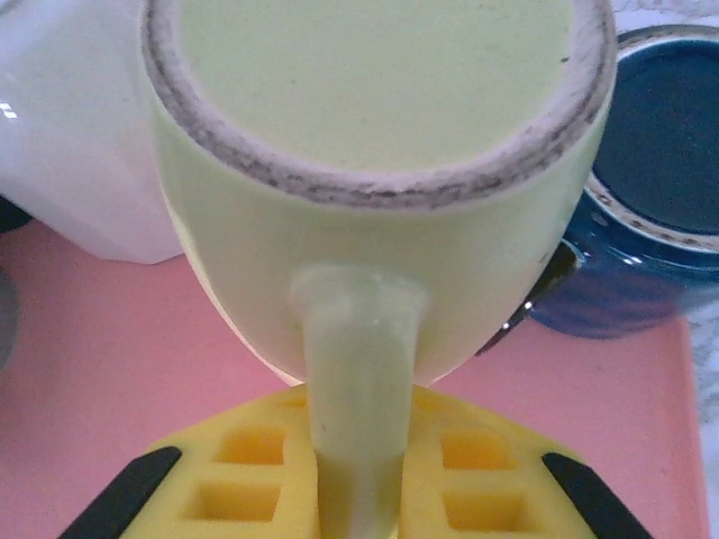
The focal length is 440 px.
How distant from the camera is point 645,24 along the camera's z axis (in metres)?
0.25

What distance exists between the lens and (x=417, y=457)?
63 millimetres

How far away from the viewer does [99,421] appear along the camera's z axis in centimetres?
18.0

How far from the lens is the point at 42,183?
0.14 m

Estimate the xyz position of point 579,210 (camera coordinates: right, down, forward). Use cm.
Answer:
(6.0, -1.5, 11.9)

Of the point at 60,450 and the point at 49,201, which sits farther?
the point at 60,450

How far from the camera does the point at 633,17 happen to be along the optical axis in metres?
0.25

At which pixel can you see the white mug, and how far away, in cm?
(79,135), 12.3 cm

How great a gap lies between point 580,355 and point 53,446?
0.734ft

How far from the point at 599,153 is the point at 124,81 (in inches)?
5.28

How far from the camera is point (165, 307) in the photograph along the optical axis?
19.4cm

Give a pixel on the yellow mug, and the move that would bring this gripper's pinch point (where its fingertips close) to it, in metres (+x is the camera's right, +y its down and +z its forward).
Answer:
(371,248), offset (0.000, -0.032, -0.050)

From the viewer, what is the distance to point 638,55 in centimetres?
12.4

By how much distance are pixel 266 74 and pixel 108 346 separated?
181mm

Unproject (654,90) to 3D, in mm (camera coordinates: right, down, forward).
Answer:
(84, -50, 123)

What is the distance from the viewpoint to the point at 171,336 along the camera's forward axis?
191mm

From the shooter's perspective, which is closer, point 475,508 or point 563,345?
point 475,508

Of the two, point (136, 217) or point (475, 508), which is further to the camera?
point (136, 217)

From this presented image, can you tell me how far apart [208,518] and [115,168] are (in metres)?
0.12

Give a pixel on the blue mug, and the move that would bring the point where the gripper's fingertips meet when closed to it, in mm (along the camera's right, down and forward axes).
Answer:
[657, 213], offset (77, -44, 18)
